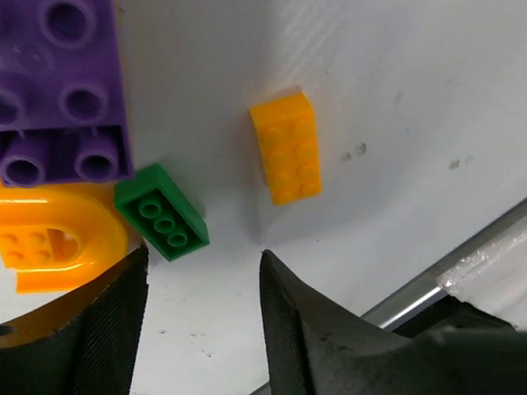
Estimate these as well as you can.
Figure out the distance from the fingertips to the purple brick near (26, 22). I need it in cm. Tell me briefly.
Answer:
The purple brick near (26, 22) sits 9.7 cm from the gripper's fingertips.
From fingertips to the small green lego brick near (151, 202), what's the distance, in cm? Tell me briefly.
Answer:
The distance separating the small green lego brick near (151, 202) from the fingertips is 3.9 cm.
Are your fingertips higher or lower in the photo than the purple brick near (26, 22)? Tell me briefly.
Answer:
The fingertips are lower in the photo.
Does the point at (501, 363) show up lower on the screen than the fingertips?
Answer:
Yes.
